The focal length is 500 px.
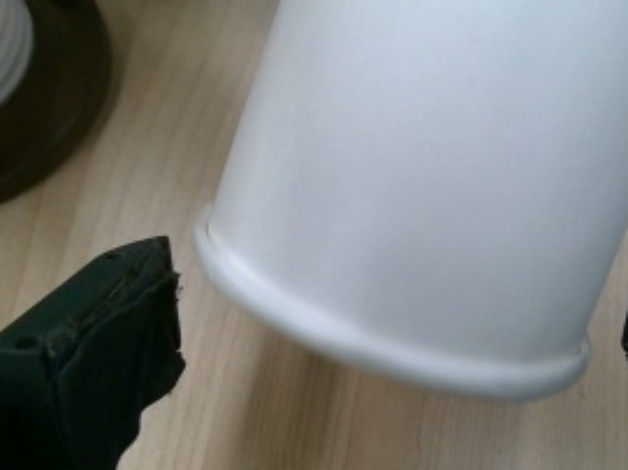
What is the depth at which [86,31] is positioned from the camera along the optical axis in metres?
0.18

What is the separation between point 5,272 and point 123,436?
0.11m

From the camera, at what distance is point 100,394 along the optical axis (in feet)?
0.23

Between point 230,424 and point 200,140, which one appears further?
point 200,140

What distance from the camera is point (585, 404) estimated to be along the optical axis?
0.507 feet

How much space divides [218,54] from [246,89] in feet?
0.06

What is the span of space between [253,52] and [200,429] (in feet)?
0.43

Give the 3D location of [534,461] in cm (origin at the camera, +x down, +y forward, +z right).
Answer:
(7.0, 14.9, 6.8)

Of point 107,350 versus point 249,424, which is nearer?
point 107,350

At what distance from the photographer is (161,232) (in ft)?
0.55

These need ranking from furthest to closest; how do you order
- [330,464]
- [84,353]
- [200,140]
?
[200,140] > [330,464] > [84,353]

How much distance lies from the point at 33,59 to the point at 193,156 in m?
0.06

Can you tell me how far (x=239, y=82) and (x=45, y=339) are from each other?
14.0 cm

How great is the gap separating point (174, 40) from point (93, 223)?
74mm

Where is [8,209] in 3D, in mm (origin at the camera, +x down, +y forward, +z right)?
(-8, 168, -97)

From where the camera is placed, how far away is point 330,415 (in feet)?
0.50

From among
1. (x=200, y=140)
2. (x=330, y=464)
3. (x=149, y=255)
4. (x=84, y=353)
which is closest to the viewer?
(x=84, y=353)

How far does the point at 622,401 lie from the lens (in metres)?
0.15

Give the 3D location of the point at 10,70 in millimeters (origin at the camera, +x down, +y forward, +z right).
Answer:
(-50, 162, -92)

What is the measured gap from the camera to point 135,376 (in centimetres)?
7.9

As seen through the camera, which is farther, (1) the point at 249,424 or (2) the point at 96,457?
(1) the point at 249,424

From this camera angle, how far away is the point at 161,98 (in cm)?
18.2

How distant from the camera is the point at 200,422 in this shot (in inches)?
5.89
